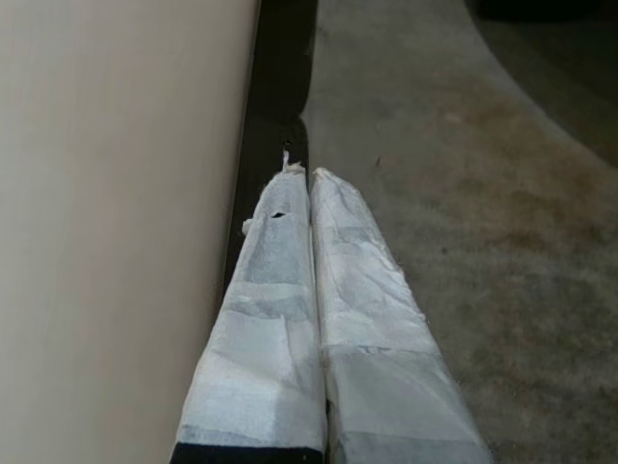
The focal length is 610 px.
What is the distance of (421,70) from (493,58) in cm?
15.1

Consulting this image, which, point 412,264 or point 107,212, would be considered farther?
point 412,264

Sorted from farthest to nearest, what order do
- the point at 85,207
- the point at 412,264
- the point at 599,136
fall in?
the point at 599,136 → the point at 412,264 → the point at 85,207

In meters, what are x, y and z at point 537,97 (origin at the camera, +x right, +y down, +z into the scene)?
(0.394, -0.233, 1.081)

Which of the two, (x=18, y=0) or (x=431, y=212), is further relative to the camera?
(x=431, y=212)

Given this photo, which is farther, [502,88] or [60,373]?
[502,88]

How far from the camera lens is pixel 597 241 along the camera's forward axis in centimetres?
94.0

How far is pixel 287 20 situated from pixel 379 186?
0.374 m

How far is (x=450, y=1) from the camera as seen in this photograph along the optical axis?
117.9 cm

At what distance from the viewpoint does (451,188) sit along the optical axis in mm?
940

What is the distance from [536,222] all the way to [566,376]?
9.28 inches

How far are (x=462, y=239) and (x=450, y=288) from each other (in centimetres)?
8.4

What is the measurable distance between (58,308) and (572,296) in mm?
772

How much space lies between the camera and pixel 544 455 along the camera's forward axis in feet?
2.481

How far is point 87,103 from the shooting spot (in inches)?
13.71

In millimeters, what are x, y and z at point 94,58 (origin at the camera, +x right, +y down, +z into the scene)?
(-135, -109, 368)

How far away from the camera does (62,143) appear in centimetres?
33.1

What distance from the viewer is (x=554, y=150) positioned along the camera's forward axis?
1.022 meters

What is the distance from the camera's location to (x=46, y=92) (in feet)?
1.134

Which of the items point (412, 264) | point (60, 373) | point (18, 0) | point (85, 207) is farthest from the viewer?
point (412, 264)

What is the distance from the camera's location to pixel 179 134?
1.169 ft

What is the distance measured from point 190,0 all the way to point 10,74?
0.137 meters

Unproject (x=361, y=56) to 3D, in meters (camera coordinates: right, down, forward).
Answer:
(0.090, -0.303, 1.055)
